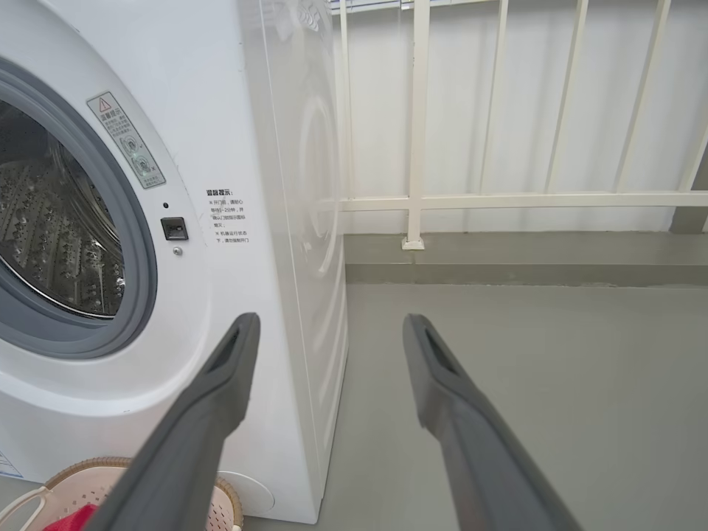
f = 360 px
[request] So which is further, the white railing at pixel <511, 200> or pixel <224, 294>?
[reply] The white railing at pixel <511, 200>.
[request] Would you say pixel <131, 57> lies more than 6 inches from where the camera is? Write 1 for yes and 0 for no.
[reply] 1
[request] Compare the depth of pixel <507, 321> and pixel <386, 285>; which is closer to the camera?
[reply] Pixel <507, 321>.
[request] Tell me how far it is between pixel <605, 445> and the white railing at pixel <511, 200>. Round it. Don't use digits.
[reply] Twenty-six inches.
[request] Quick one: depth of pixel <605, 445>? Round it. Don't use digits.
[reply] Twenty-four inches.
[request] Camera-to-pixel <107, 31> range? Round it. Don't use digits.
[reply] Nine inches.
[request] Report the depth value at pixel <199, 284>. Round it. Don't use digits.
[reply] Thirteen inches.
[request] Not the pixel distance, the real one: how far is pixel <107, 31> from pixel <224, 294>? Round it. Don't use digits.
[reply] Eight inches.
